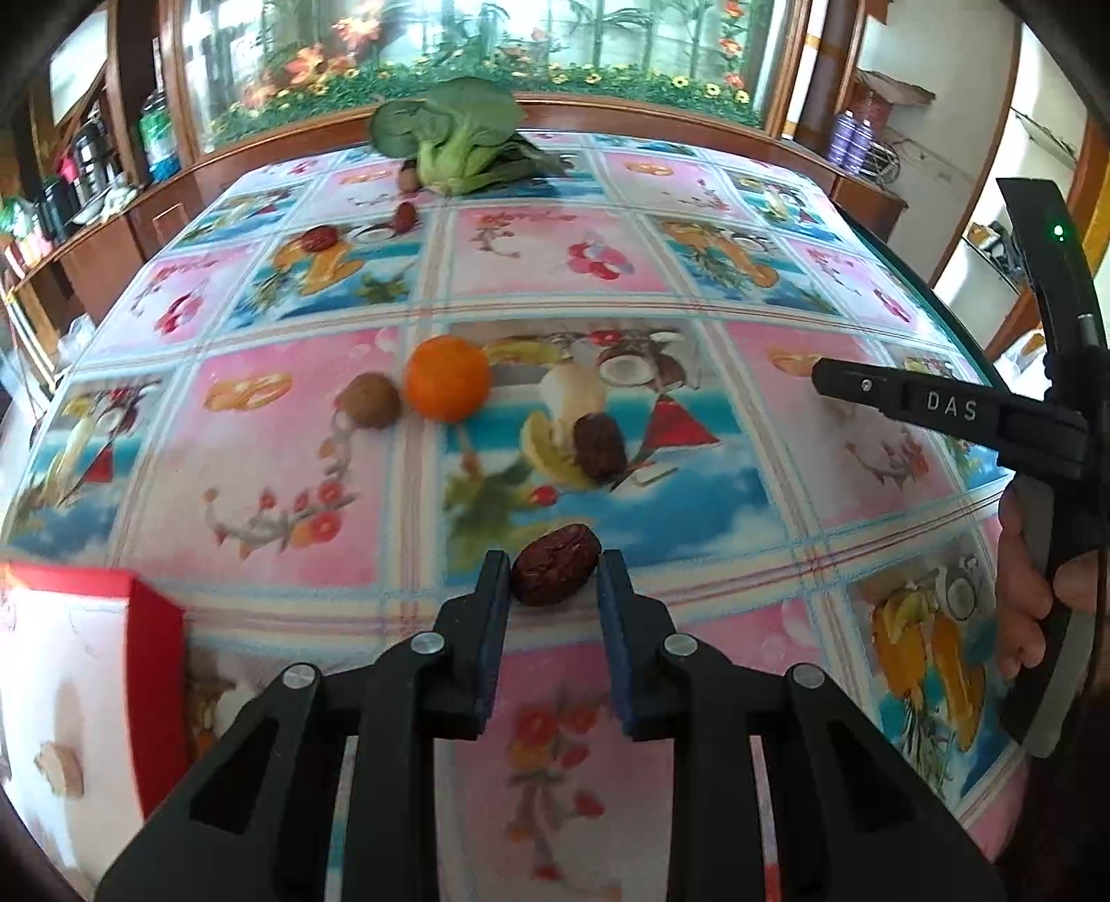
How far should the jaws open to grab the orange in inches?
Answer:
Looks like 1.3in.
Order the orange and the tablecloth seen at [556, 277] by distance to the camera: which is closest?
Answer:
The orange, it seems.
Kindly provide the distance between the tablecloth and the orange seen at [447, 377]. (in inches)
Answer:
Approximately 4.4in.
